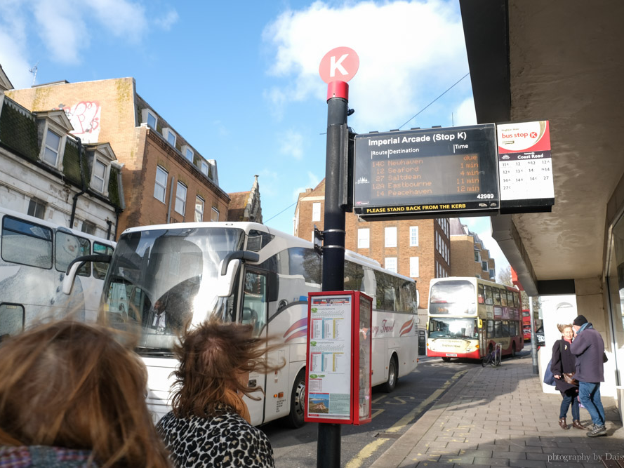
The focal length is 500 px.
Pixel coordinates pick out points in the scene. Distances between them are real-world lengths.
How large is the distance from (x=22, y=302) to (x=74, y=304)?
10336mm

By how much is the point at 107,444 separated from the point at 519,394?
13.3 metres

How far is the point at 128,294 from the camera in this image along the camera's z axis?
7.46 metres

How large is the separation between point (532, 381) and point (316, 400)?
530 inches

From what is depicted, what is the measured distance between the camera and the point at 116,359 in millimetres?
1118

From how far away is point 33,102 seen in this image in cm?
2812

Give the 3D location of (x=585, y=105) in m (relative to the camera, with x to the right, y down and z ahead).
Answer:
(2.69, -1.26, 4.87)

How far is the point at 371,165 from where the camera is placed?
195 inches

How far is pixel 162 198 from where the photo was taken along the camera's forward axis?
86.5 feet

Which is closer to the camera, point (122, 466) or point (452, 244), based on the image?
point (122, 466)

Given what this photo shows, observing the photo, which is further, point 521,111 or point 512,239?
point 512,239

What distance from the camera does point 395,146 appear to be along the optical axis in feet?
16.5

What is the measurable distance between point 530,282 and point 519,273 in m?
1.93

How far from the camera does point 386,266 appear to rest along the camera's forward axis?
51.1 m

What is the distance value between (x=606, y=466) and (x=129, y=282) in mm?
6573

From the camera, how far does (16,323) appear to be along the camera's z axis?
397 inches

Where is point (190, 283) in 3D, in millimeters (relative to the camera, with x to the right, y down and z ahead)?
(-1759, 723, 7213)

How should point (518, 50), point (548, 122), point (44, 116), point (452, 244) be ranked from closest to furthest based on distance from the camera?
point (518, 50) < point (548, 122) < point (44, 116) < point (452, 244)

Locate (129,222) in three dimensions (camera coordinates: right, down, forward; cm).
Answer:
(-874, -54, 2386)

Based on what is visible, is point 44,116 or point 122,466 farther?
point 44,116

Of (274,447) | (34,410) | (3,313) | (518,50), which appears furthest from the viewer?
(3,313)

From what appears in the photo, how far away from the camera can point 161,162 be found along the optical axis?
2650 cm

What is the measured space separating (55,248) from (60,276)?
0.67 meters
